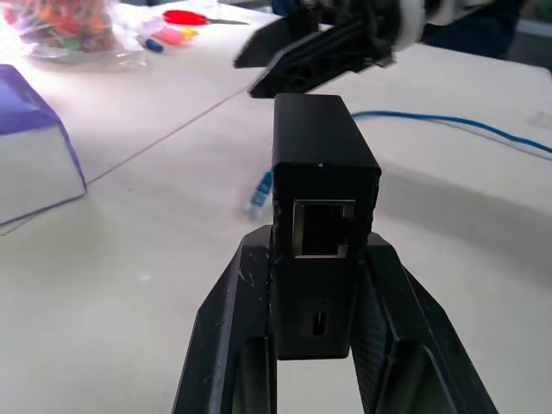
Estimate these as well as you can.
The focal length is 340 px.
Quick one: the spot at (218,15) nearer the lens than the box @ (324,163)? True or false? False.
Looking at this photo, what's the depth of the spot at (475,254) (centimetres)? 23.3 cm.
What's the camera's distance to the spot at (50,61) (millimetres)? 444 mm.
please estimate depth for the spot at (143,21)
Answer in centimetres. 51.0 cm.
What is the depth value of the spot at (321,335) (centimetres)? 8.4 cm.
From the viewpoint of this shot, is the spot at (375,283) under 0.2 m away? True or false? True.
